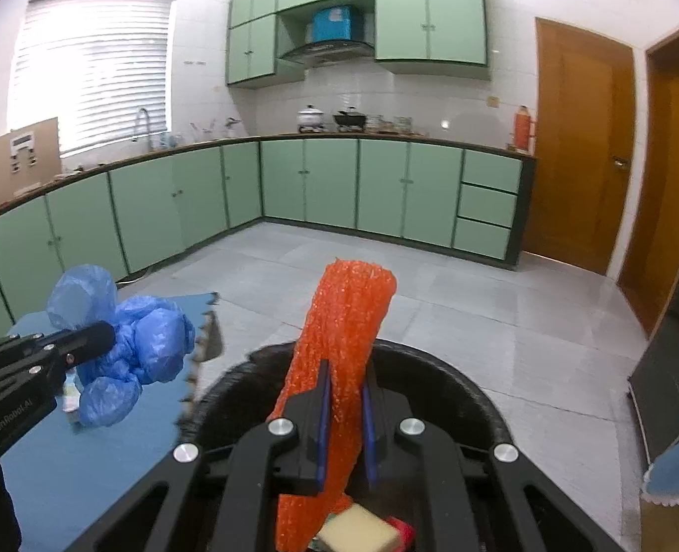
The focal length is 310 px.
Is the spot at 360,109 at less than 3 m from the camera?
Yes.
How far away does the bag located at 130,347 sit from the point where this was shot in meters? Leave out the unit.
0.14
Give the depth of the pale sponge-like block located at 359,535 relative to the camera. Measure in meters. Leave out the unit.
0.27
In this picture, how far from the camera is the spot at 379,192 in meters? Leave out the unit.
2.05
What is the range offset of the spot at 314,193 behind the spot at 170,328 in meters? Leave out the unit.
2.16
